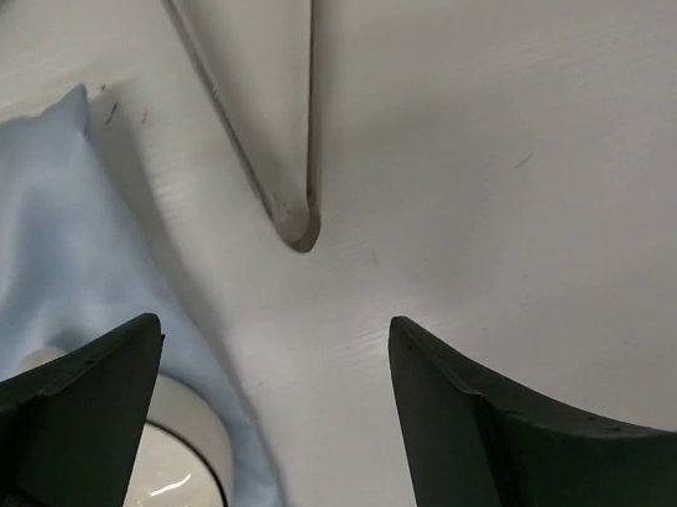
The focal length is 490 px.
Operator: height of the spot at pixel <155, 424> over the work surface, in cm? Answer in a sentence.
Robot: Its height is 5.2 cm.
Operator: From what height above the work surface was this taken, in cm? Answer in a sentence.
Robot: It's 23.5 cm up.
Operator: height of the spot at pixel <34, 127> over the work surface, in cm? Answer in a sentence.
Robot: It's 3.2 cm up.
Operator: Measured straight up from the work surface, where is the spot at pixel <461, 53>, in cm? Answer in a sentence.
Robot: It's 0.0 cm up.
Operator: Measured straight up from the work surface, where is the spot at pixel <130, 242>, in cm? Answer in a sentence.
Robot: It's 3.1 cm up.
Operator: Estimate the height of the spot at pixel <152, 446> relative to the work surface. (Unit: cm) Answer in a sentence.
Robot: It's 2.3 cm up.
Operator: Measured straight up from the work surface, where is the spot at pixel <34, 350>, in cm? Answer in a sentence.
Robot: Its height is 1.9 cm.
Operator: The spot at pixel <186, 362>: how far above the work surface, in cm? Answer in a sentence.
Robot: Its height is 1.9 cm.
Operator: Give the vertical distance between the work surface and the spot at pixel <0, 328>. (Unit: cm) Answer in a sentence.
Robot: It's 1.8 cm up.
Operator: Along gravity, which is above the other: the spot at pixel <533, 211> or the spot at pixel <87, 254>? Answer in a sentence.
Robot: It's the spot at pixel <87, 254>.
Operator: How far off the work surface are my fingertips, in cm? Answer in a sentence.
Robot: The tips are 9.4 cm up.
